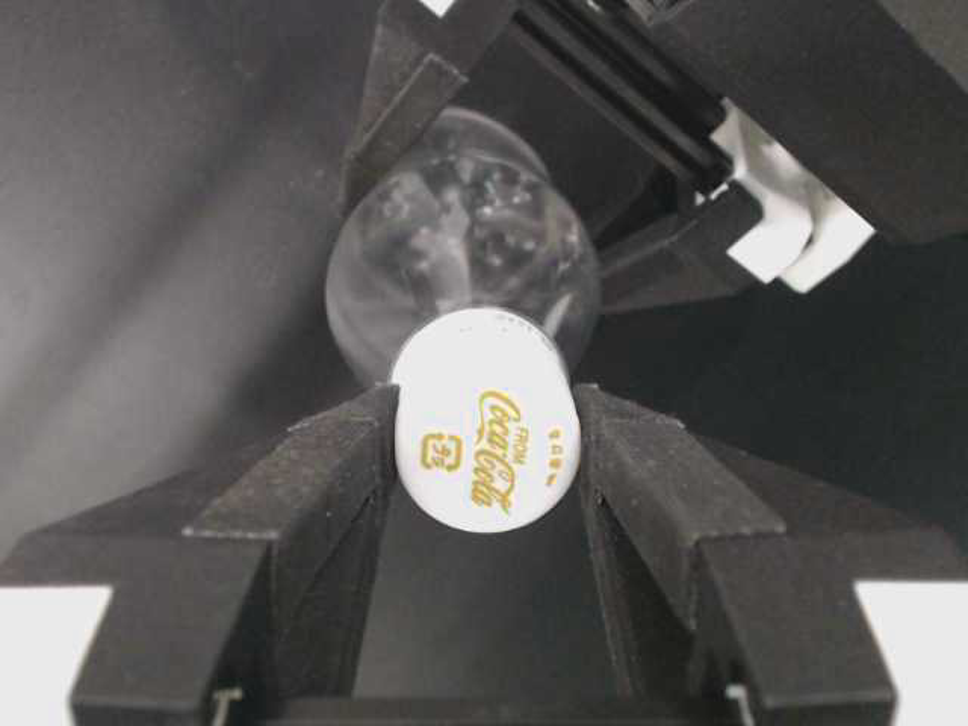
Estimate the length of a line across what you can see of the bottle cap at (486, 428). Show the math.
Actual size ~ 3.8 cm
Endpoints: (482, 307), (491, 532)
Apparent size = sqrt((491 - 482)**2 + (532 - 307)**2) = 225 px
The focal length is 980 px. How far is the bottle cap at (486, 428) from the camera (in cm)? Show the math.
Distance from the camera = focal length * actual size / apparent size = 980 * 3.8 / 225 = 16.6 cm
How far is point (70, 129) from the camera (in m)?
0.329
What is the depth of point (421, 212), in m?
0.215
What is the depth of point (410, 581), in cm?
39.9
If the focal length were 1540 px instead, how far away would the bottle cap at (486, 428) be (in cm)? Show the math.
Distance from the camera = focal length * actual size / apparent size = 1540 * 3.8 / 225 = 26.0 cm
